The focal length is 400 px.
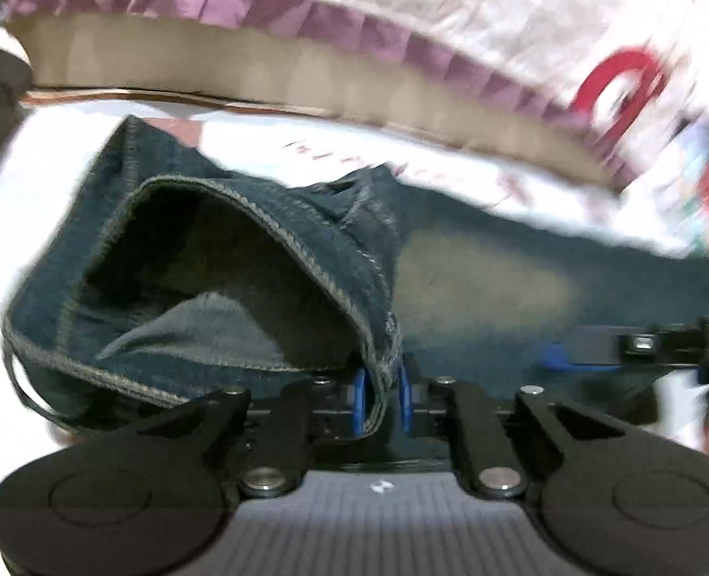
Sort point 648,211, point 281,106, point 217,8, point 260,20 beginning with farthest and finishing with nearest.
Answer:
point 648,211, point 281,106, point 260,20, point 217,8

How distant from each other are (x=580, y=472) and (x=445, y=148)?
0.497 m

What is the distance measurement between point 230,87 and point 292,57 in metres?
0.077

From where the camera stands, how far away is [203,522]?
5.3 cm

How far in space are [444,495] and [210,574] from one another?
1.56 inches

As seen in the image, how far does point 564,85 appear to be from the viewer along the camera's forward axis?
456mm

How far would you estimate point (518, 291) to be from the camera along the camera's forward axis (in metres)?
0.320

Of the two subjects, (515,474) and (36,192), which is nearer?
(515,474)

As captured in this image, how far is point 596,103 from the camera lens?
1.488ft

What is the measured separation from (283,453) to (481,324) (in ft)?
0.773

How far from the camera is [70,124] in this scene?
29.2 centimetres

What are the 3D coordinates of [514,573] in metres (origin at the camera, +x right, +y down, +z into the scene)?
(0.021, 0.040, 0.042)

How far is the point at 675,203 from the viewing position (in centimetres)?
56.8

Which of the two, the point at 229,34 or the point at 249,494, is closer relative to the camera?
the point at 249,494

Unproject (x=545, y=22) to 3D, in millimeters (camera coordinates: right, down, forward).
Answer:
(235, -332, 381)

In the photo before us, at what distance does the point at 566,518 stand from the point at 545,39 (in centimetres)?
53.9

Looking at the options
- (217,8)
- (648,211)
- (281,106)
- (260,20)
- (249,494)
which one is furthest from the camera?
(648,211)

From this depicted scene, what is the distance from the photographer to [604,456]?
6.4 cm

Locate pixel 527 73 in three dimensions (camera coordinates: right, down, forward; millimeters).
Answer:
(224, -280, 438)

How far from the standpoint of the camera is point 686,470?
2.05 inches

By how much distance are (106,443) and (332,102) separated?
451 mm

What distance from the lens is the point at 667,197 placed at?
1.874 feet

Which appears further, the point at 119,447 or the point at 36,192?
the point at 36,192
